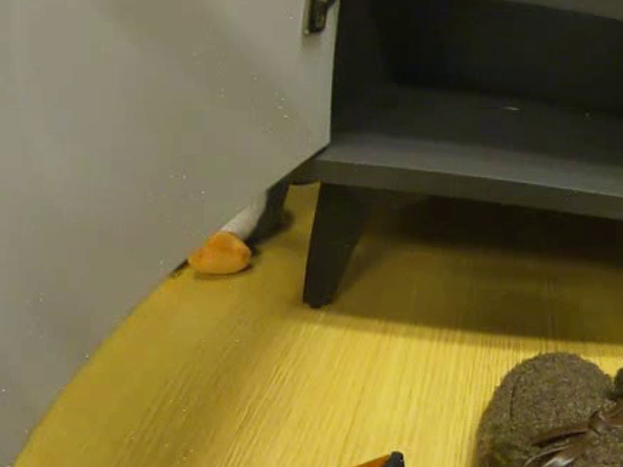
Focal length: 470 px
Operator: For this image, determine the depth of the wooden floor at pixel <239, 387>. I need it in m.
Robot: Roughly 0.272 meters from the viewpoint.
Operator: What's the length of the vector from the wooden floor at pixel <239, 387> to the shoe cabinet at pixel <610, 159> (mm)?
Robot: My estimate is 294 millimeters.
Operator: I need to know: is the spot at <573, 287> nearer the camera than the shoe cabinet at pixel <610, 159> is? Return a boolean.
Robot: False
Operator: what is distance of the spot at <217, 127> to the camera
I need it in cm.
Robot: It's about 16.1 centimeters away.
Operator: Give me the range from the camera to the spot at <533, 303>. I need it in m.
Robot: 0.291 meters.
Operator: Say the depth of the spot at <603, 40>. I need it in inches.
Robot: Roughly 13.3 inches.
